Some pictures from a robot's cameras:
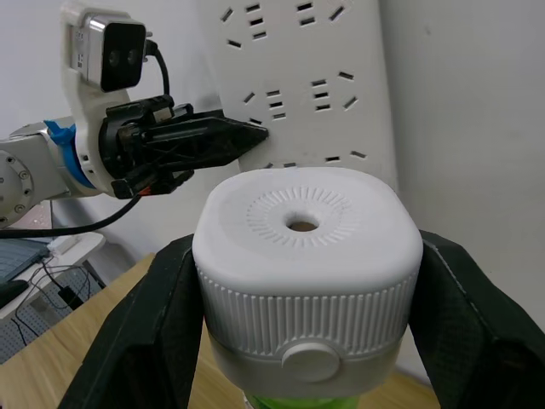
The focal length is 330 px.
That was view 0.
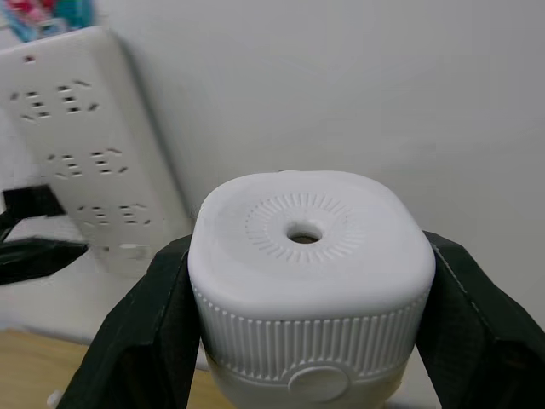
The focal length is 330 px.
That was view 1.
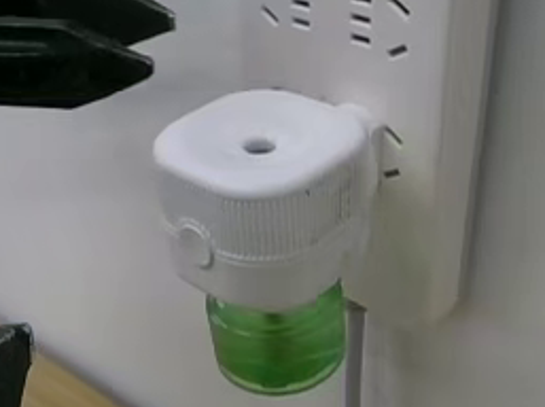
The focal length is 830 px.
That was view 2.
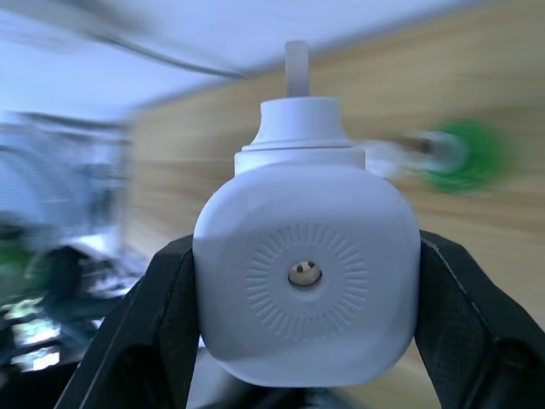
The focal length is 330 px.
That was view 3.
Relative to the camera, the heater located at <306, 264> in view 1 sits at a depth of 7.0 cm.
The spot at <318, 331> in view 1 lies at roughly 6.2 cm from the camera.
